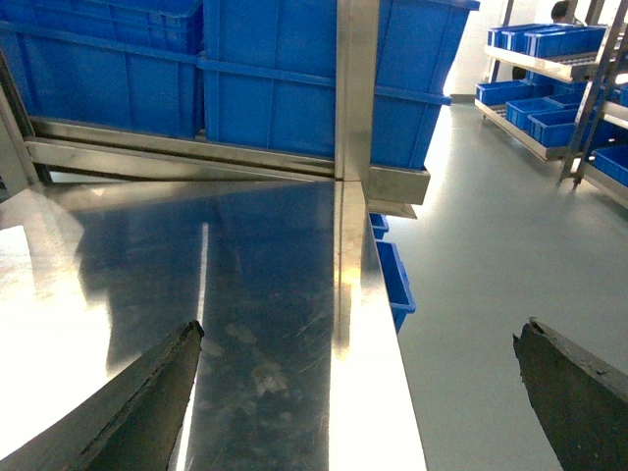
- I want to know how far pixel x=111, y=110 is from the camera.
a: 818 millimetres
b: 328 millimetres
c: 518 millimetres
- a
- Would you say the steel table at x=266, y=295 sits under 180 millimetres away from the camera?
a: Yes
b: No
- b
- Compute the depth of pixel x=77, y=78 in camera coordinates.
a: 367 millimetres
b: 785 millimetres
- b
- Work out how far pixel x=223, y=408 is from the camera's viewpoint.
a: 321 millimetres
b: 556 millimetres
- a
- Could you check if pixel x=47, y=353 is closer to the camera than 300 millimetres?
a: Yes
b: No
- b
